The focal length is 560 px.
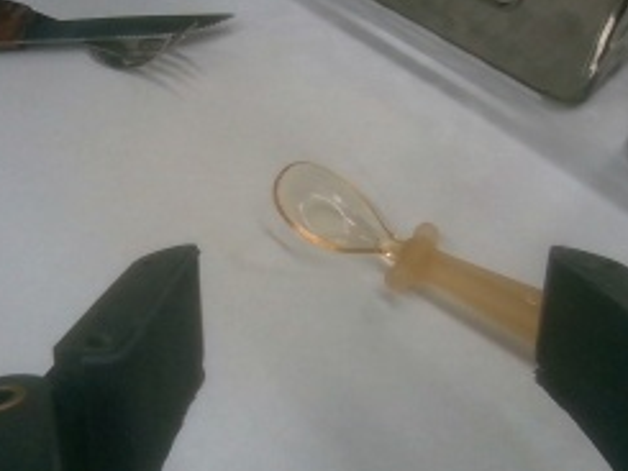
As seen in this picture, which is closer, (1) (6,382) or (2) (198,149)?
(1) (6,382)

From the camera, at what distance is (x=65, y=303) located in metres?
0.20

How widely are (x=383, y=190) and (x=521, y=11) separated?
8.6 centimetres

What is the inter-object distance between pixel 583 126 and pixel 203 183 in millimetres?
153

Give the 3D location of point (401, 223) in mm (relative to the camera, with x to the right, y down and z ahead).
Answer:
(32, -4, 205)

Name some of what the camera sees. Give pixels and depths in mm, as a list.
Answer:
- spoon [393, 249]: 198 mm

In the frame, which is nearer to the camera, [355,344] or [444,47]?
[355,344]

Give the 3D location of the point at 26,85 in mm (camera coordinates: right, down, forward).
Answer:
(-135, -71, 264)

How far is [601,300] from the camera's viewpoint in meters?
0.08

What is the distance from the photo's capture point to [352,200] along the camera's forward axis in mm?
212

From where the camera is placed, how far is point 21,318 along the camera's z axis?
7.76 inches

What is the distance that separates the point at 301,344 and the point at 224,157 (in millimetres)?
88

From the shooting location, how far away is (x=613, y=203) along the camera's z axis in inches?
7.91

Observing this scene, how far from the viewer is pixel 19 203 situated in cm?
22.5

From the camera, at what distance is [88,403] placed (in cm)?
6.6

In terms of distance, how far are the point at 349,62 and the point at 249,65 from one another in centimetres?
4.6

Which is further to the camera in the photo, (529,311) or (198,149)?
(198,149)

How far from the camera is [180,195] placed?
0.723 ft
